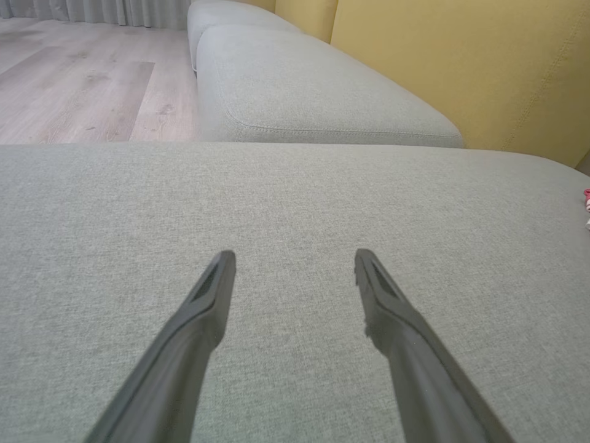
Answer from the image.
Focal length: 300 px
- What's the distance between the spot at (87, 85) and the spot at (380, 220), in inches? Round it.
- Approx. 71 in.
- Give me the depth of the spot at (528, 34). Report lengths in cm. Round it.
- Approx. 58 cm.
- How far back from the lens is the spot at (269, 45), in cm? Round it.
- Approx. 93 cm.
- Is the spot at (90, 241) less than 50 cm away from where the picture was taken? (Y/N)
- Y.
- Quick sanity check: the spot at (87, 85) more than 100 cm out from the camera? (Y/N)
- Y.
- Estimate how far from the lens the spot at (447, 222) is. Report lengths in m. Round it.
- Approx. 0.27 m.
